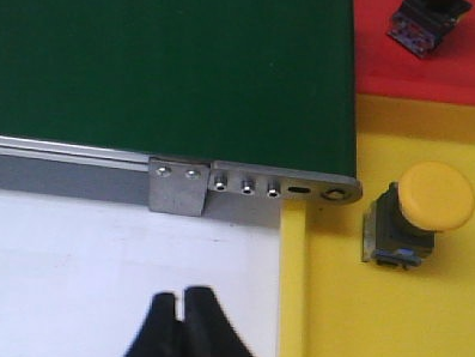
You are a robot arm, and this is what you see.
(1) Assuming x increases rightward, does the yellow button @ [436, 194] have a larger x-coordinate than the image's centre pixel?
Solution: Yes.
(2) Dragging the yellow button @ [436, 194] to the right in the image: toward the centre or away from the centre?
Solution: Away from the centre.
